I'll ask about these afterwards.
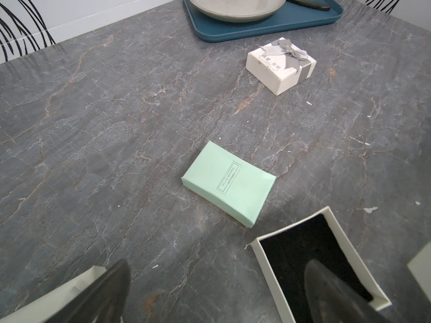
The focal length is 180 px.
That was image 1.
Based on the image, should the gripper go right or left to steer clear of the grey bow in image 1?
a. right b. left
b
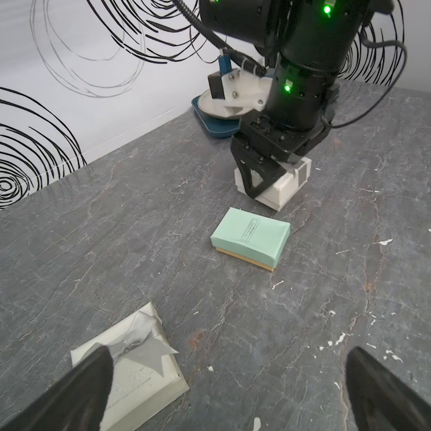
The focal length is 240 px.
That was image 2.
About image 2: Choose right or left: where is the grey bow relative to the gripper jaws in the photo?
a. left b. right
a
